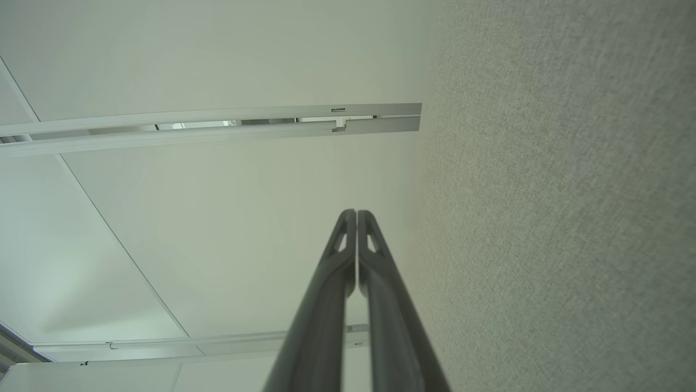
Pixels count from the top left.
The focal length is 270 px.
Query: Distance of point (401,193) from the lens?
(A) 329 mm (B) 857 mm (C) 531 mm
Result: B
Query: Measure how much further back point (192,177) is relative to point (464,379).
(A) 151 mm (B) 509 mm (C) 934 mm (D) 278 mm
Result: B
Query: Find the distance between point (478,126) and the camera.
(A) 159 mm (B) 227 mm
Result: B
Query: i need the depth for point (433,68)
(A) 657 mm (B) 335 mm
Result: B
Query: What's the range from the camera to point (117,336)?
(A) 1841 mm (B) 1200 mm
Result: B
